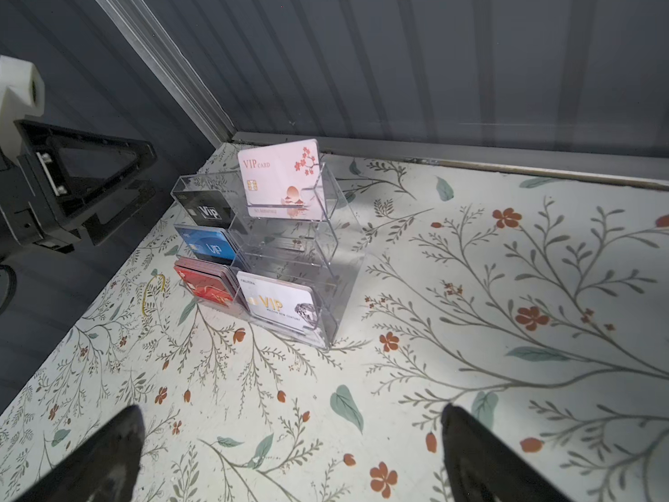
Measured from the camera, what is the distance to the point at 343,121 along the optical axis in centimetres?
41.1

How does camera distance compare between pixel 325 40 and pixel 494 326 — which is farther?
pixel 325 40

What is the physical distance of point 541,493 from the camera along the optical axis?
6.9cm

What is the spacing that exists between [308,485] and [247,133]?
53.9 cm

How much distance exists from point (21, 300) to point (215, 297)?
1.336 ft

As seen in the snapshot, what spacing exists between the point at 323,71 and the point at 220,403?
1.159 feet

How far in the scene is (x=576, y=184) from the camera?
0.24 metres

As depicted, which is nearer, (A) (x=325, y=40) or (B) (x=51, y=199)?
(B) (x=51, y=199)

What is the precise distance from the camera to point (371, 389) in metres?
0.22

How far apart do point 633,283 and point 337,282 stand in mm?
188

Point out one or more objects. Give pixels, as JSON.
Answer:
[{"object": "clear rack", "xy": [322, 254]}]

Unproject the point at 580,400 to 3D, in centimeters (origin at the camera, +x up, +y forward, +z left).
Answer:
(-7.5, 18.1, -12.9)

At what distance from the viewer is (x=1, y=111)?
18.9cm

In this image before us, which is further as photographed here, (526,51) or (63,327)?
(63,327)

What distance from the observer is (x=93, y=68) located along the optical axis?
0.43 m

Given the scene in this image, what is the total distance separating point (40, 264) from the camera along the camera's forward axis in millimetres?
435

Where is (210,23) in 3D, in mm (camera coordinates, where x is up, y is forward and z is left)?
(291, 392, 170)

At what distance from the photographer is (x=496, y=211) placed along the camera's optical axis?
0.26 m
